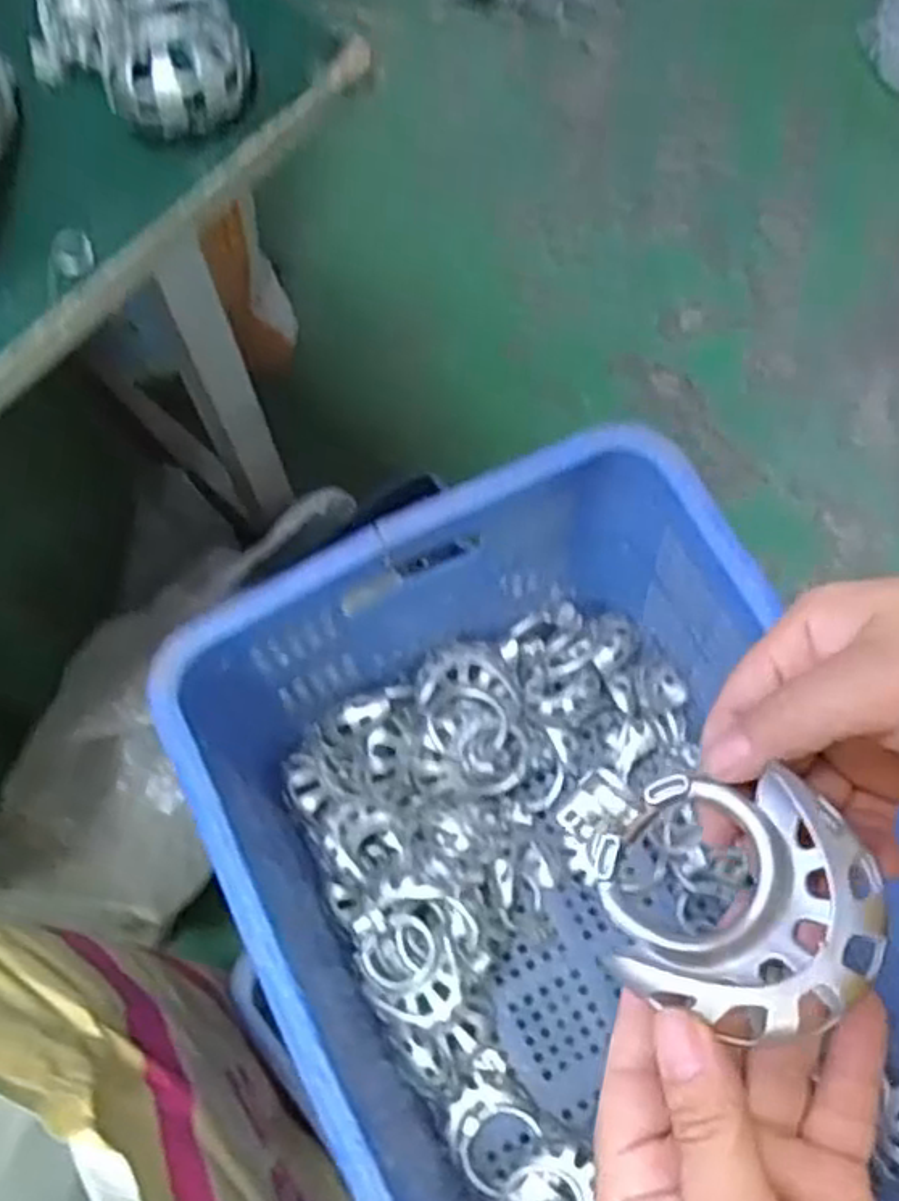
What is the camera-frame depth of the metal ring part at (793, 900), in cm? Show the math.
Edge pixels: (600, 900), (886, 902)
Physical span across the view ≈ 7.6 cm
Span in the image = √((886 − 600)² + (902 − 900)²) = 286 px
Focal length ≈ 1010 px
Depth = focal length × physical span ÷ span in the image = 1010 × 7.6 ÷ 286 = 26.8 cm
